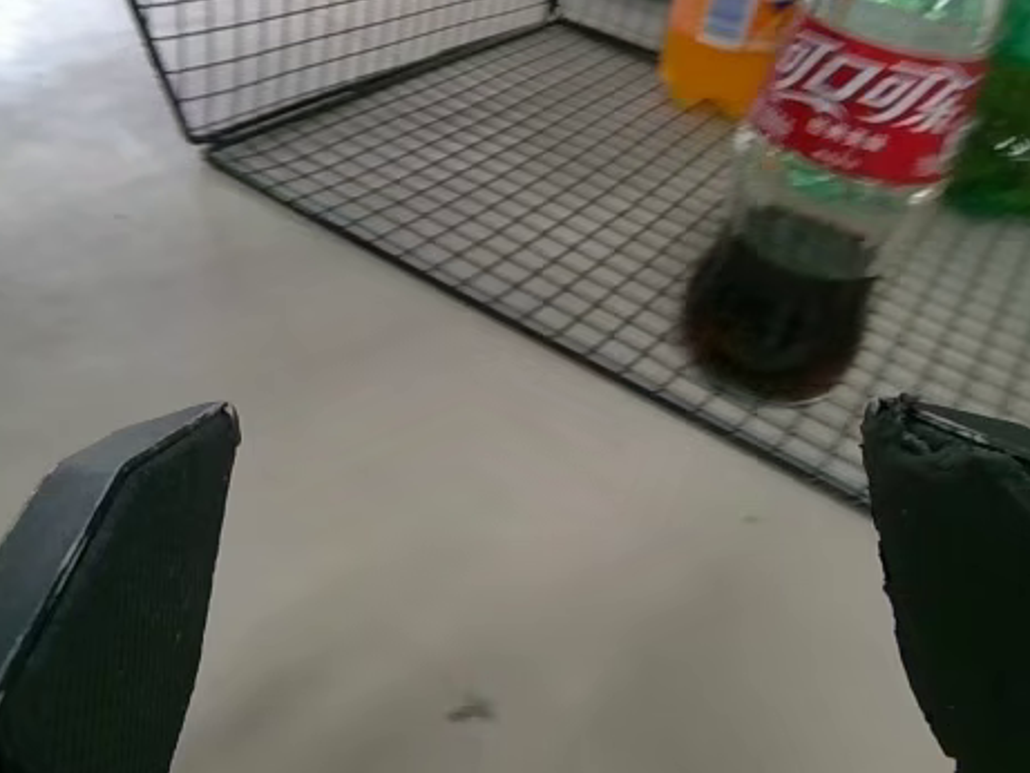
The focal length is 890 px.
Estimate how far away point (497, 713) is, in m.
0.172
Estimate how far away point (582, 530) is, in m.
0.217
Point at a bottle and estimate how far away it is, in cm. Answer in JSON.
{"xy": [861, 112], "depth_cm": 21.1}
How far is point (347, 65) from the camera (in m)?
0.422
